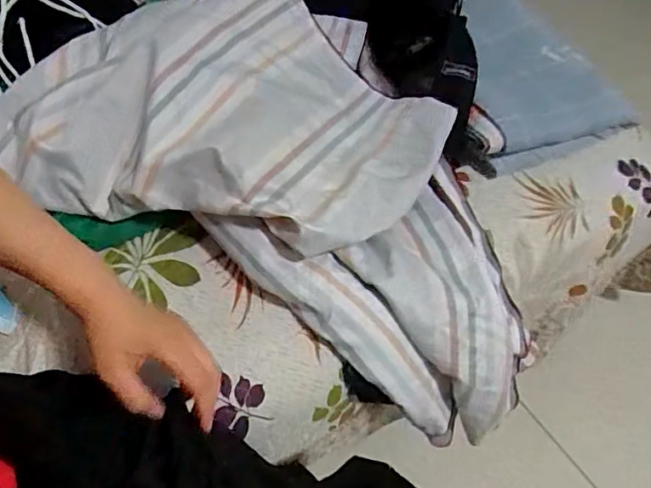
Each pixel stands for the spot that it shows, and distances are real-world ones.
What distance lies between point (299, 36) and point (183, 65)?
16.5cm

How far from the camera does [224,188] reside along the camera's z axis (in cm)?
53.7

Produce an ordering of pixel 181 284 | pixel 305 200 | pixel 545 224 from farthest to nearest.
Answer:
pixel 545 224 → pixel 181 284 → pixel 305 200

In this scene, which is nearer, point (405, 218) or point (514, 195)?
point (405, 218)

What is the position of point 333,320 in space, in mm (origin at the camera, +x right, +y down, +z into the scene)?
(6, 81, 557)

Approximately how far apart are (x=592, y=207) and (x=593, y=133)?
10.2 centimetres

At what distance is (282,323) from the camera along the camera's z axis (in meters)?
0.58

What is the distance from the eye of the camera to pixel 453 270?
23.06 inches

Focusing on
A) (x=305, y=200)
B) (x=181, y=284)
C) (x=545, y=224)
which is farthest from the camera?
(x=545, y=224)

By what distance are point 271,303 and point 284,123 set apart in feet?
0.66

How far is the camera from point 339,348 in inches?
22.15

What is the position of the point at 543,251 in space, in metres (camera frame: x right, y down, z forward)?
(0.267, 0.008, 0.682)

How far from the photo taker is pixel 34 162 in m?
0.53

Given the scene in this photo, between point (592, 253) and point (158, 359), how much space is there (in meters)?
0.58

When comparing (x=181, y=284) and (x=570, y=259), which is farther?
(x=570, y=259)

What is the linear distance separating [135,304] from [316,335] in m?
0.21

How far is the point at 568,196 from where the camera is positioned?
70.1 centimetres

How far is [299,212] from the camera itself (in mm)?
524

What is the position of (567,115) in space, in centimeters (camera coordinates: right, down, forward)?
(30.1, -16.3, 69.4)

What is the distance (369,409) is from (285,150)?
1.111 ft

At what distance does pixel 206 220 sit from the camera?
22.23 inches

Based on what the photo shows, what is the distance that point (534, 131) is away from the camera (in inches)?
26.69

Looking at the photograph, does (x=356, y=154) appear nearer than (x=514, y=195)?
Yes
